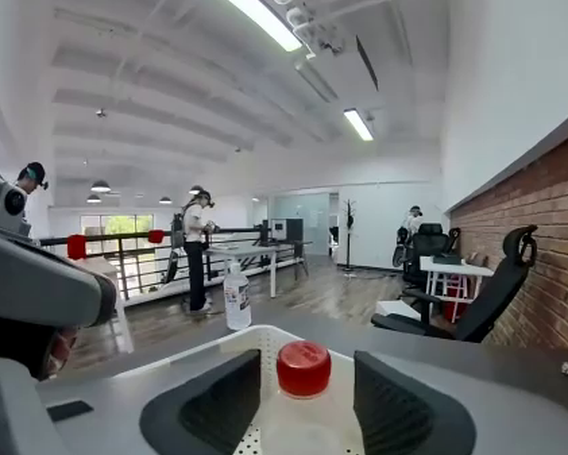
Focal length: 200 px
pixel 169,316 depth from viewpoint - 223 centimetres
Distance (pixel 169,316, pixel 274,107) - 401 centimetres
pixel 173,384 depth (from camera) - 20 centimetres
